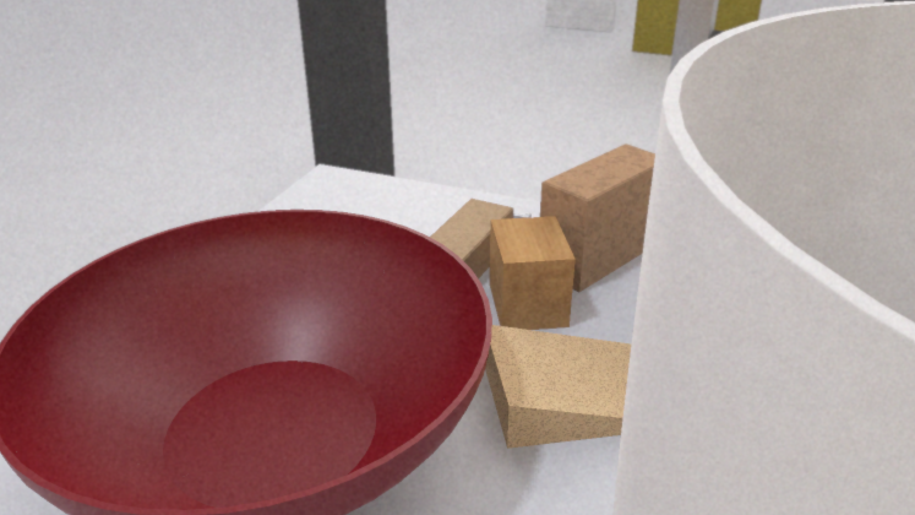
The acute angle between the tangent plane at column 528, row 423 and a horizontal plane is 90°.
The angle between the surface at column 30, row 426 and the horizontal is 59°.
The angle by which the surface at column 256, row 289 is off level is 44°.
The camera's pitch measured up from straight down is 58°.
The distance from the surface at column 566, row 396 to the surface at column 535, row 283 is 6.0 cm.
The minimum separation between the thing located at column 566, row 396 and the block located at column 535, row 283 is 1.9 cm.
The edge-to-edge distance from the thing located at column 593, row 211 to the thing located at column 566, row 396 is 4.3 cm.
